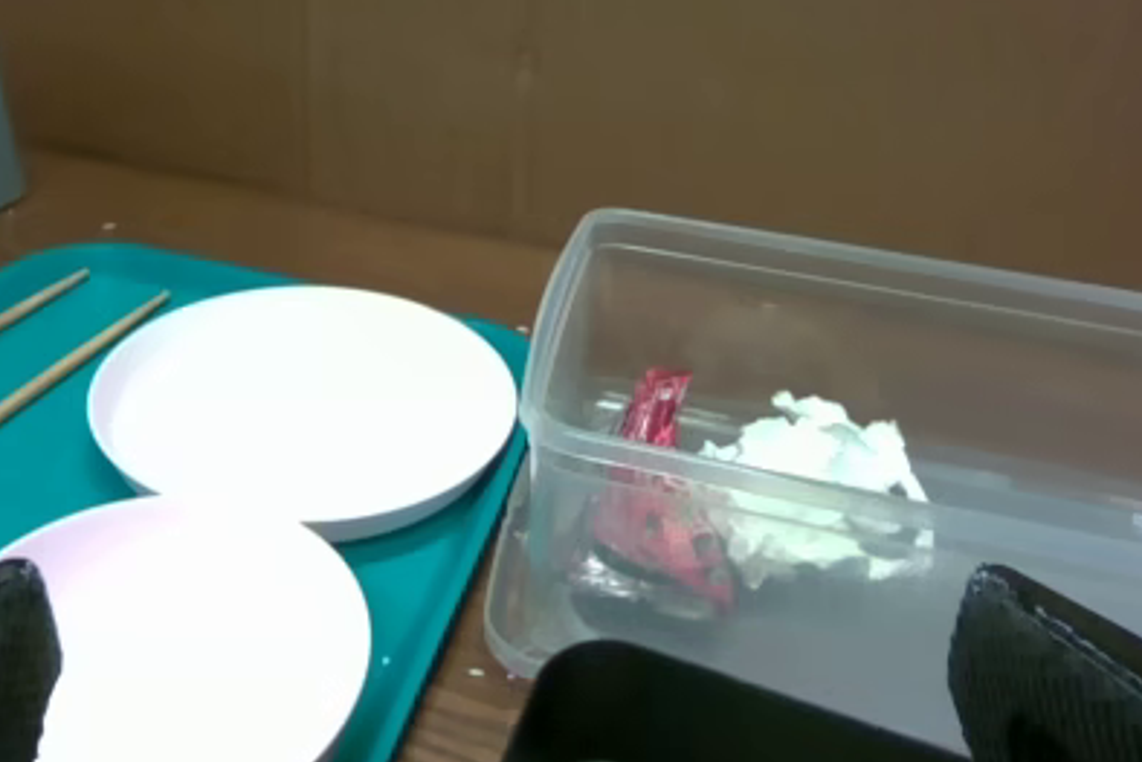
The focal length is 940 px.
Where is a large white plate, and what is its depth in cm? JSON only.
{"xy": [311, 401], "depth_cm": 43.6}
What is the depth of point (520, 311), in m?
0.556
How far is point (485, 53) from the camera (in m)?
0.605
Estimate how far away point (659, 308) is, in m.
0.432
